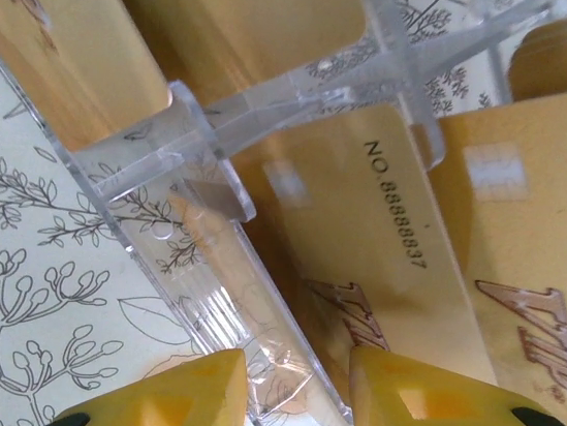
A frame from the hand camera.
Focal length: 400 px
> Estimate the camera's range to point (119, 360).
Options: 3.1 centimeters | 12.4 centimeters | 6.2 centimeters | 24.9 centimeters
12.4 centimeters
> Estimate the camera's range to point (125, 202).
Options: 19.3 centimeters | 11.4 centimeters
11.4 centimeters
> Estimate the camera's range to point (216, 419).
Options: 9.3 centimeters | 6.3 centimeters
6.3 centimeters
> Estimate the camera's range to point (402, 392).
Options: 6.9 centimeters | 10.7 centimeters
6.9 centimeters
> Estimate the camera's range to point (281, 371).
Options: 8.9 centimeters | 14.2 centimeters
14.2 centimeters
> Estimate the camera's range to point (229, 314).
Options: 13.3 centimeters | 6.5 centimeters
13.3 centimeters
